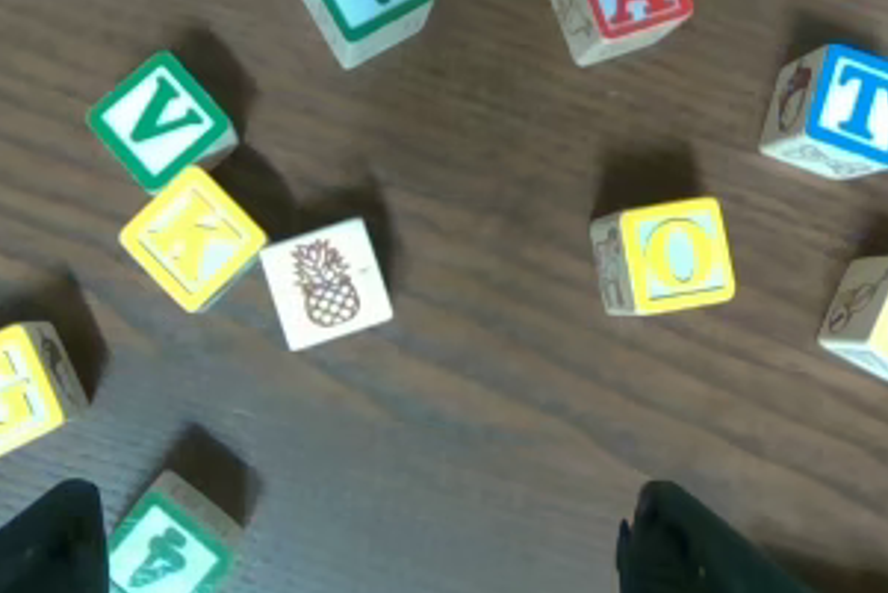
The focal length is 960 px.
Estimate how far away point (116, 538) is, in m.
0.255
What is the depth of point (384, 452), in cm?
29.0
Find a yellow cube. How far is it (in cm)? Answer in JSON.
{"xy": [190, 237], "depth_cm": 26.4}
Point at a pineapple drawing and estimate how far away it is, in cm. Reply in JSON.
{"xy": [328, 287], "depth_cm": 26.4}
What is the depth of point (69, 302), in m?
0.290
